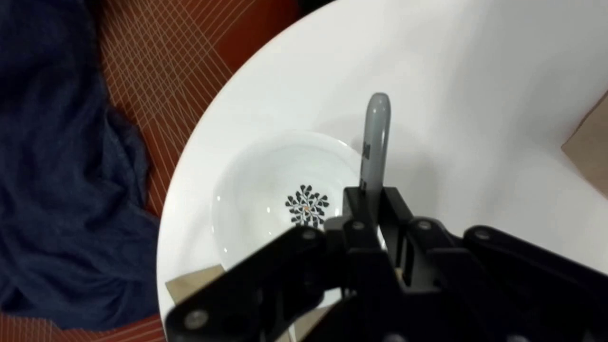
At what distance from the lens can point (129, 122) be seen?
644 mm

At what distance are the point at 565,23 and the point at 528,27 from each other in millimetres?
29

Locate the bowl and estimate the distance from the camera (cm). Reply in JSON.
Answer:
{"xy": [251, 190], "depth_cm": 31.6}

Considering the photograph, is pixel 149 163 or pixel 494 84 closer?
pixel 494 84

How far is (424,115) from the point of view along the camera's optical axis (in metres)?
0.323

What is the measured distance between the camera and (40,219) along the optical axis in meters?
0.616

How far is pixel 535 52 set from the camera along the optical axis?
30.5 centimetres

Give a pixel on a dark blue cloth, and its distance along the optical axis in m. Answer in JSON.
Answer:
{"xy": [71, 190], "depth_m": 0.602}

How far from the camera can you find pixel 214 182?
1.167ft

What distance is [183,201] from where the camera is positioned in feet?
1.184

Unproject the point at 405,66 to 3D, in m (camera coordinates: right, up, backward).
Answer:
(0.092, 0.097, -0.321)

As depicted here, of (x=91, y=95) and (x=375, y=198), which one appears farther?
(x=91, y=95)

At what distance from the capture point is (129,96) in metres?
0.643

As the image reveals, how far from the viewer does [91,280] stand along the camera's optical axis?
0.631m

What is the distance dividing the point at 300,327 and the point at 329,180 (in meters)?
0.148

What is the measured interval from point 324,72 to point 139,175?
0.452m

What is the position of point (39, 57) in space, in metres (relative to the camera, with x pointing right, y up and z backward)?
(-0.435, 0.187, -0.568)

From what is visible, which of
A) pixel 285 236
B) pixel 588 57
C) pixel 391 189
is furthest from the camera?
pixel 588 57

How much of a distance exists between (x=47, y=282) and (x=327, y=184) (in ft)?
1.944
